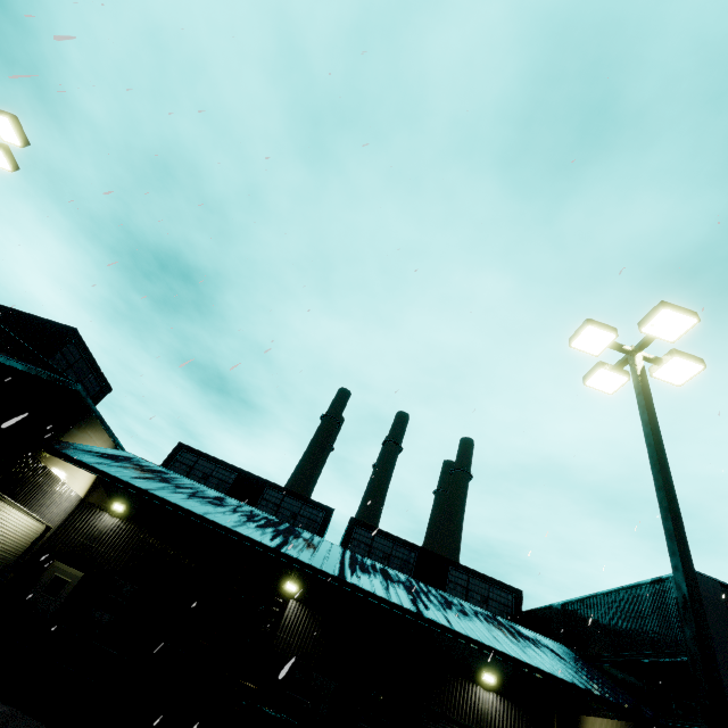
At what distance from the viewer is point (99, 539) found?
55.2 ft

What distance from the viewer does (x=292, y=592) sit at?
16.8 metres

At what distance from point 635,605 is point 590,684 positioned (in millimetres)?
4365

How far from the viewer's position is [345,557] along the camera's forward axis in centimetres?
1602

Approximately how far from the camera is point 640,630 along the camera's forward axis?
46.6ft

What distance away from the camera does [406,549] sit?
71.7 feet

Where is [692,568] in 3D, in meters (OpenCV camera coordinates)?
(4.34, 2.70, 4.81)

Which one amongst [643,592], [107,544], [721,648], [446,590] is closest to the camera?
[721,648]

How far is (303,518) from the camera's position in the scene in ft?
72.1

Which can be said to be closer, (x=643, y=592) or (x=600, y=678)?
(x=600, y=678)

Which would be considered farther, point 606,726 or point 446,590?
point 446,590

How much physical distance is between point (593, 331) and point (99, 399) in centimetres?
2370

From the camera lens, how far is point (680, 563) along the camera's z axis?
4840 mm

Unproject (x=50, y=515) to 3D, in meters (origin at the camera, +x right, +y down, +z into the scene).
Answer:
(-13.95, 6.76, 16.20)

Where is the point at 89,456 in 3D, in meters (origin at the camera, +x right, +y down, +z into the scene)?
(-10.87, 3.67, 14.41)

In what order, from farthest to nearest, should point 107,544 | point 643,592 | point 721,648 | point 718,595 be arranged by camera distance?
point 107,544 > point 643,592 > point 718,595 > point 721,648

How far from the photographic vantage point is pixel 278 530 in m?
15.7

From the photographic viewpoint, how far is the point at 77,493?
1730 cm

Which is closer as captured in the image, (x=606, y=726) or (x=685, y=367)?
(x=685, y=367)

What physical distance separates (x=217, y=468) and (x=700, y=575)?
76.9 ft

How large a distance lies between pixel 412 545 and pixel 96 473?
55.4 feet

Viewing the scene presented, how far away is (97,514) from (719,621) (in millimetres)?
25134

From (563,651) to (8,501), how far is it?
2381 centimetres
